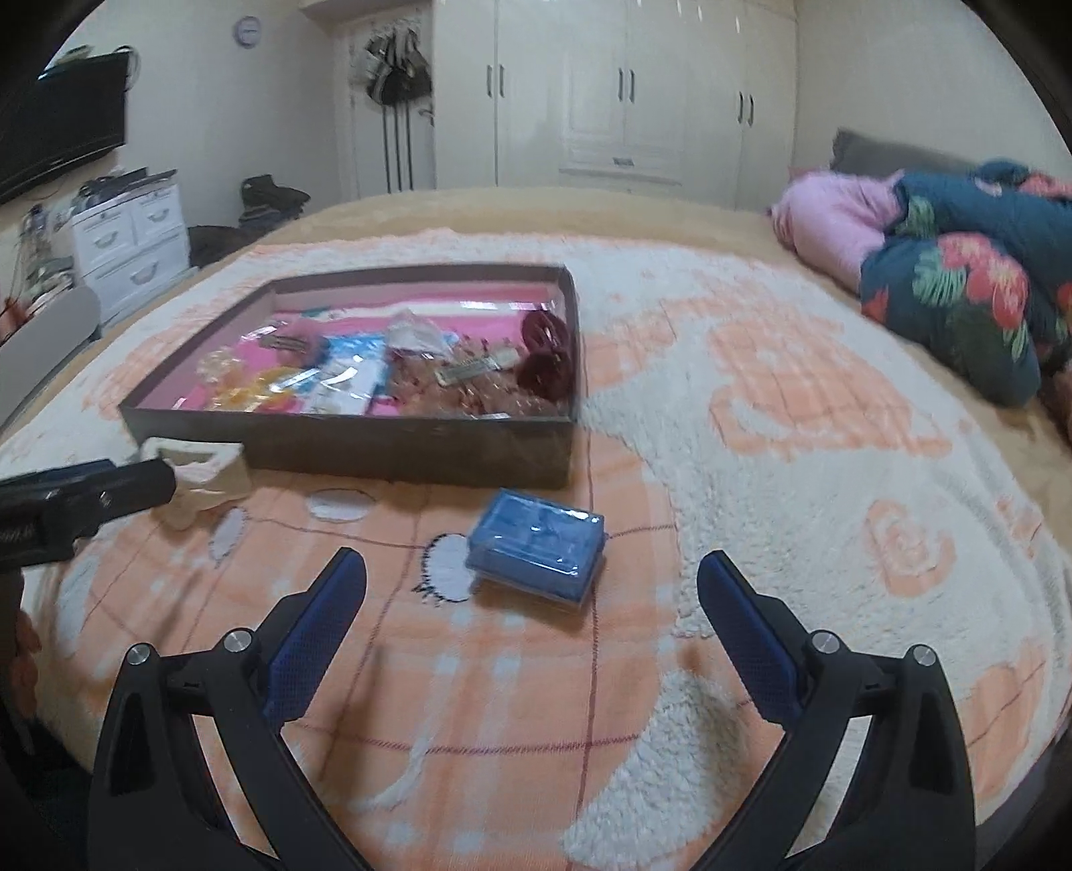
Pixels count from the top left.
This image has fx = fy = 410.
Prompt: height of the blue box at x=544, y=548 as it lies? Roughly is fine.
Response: 19 millimeters

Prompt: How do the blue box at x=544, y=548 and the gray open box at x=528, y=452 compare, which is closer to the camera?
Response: The blue box

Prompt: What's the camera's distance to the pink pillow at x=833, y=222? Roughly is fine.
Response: 533 millimeters

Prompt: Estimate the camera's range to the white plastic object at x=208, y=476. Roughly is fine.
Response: 149 millimeters

